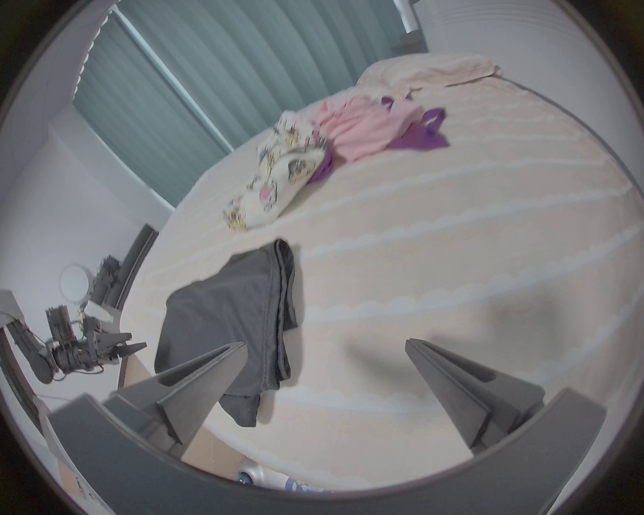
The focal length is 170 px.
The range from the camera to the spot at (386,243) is 17.4 centimetres.
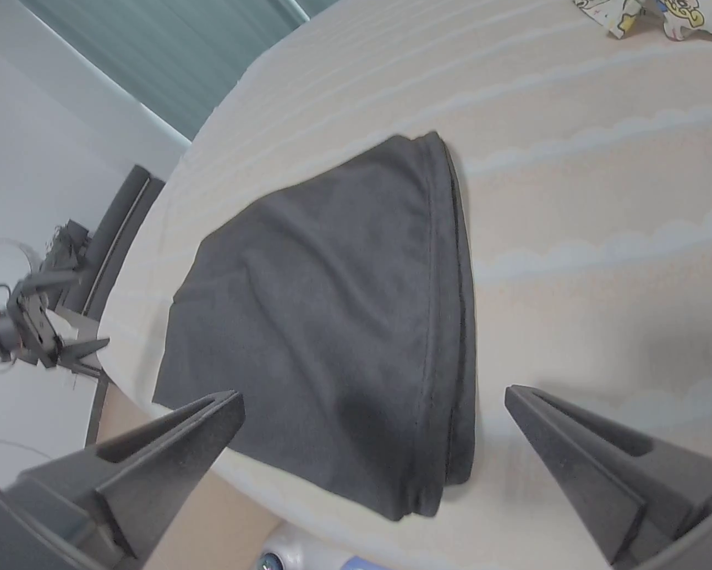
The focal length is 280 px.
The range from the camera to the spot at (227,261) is 27.7 centimetres.
